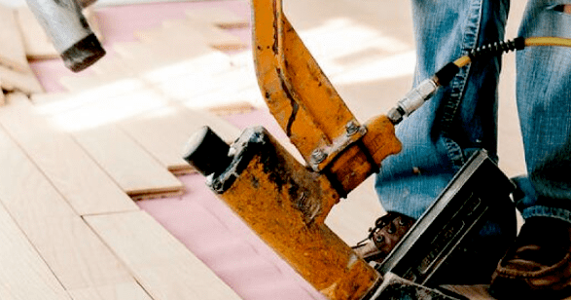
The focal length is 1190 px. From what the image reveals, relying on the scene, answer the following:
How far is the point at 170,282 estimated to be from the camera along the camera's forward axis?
162cm

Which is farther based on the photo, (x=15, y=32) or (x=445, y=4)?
(x=15, y=32)

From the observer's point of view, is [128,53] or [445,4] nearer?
[445,4]

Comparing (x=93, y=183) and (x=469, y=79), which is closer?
(x=469, y=79)

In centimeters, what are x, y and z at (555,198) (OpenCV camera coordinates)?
(35, 6, 154)

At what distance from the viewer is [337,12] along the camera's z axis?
3.32 meters

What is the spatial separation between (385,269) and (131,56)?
1522mm

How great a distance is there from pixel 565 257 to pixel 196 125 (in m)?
0.98

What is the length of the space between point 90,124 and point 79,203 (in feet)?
1.45

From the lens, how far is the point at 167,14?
335 centimetres

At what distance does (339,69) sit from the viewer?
2.69 metres

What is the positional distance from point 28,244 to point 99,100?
0.79 meters

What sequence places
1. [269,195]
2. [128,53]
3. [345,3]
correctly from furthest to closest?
[345,3] > [128,53] > [269,195]

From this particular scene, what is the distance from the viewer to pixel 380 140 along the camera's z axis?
1.37 meters

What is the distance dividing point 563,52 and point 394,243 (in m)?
0.34

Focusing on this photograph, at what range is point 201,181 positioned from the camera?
6.71ft

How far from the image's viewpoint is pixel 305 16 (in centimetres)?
327

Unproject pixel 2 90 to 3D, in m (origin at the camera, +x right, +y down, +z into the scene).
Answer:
(-0.60, -0.13, 2.56)

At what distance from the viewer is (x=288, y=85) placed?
4.46ft

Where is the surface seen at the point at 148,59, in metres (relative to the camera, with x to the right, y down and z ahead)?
(-0.32, -0.21, 2.83)

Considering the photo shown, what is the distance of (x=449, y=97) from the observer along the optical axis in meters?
1.54

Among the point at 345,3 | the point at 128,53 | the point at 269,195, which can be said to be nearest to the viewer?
the point at 269,195

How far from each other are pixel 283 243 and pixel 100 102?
47.7 inches
